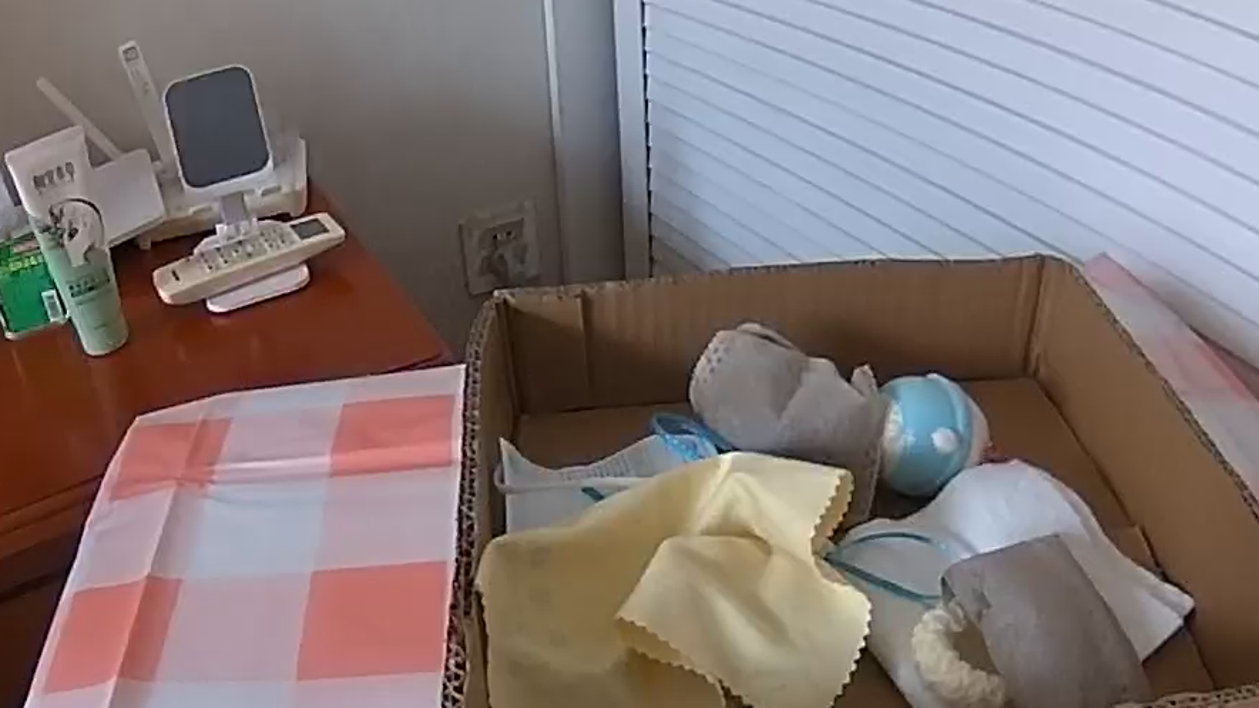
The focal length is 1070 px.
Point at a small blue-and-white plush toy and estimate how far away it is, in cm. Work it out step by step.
Location: (939, 428)
Opposite edges: (933, 495), (935, 375)
Span in pixels = sqrt((935 - 933)^2 + (495 - 375)^2) = 120 px
Physical span ≈ 4.5 cm
Depth = focal length * physical span / span in pixels = 1070 * 4.5 / 120 = 40.1 cm
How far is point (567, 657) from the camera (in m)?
0.32
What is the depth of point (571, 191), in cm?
109.3
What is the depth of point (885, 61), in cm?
68.4
